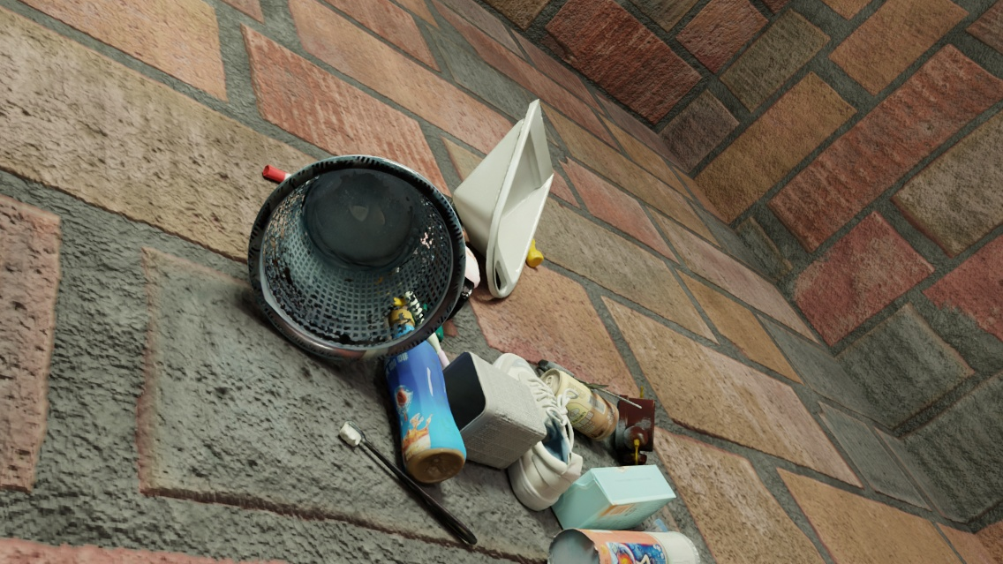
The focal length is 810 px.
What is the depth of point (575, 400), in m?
1.109
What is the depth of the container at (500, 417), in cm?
93.4
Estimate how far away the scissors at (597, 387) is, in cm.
116.2
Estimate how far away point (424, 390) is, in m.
0.869
